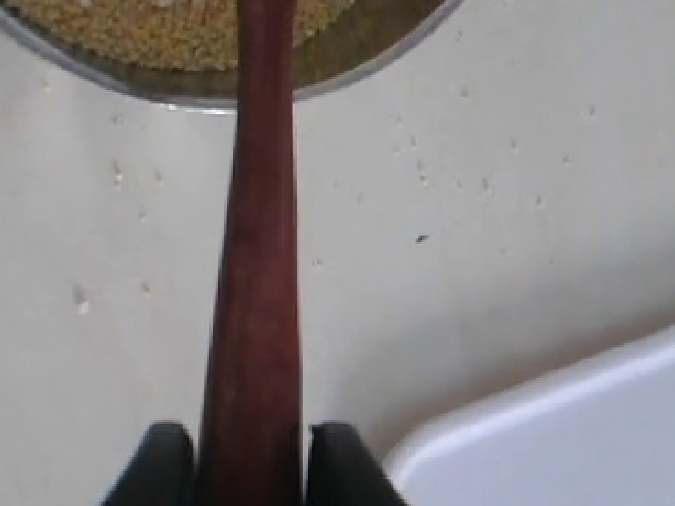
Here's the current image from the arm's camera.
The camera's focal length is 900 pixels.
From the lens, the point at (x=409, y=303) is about 28.3 cm away.
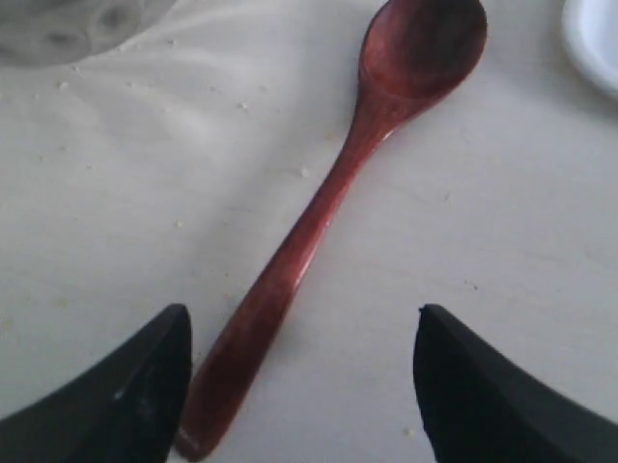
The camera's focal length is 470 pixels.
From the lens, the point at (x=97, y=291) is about 15.0 cm away.
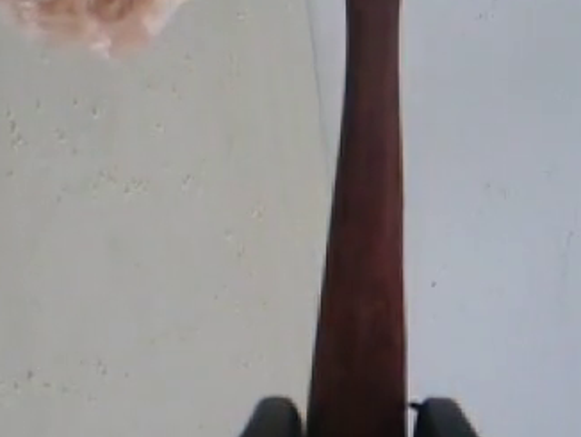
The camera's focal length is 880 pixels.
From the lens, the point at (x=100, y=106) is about 40.3 cm away.
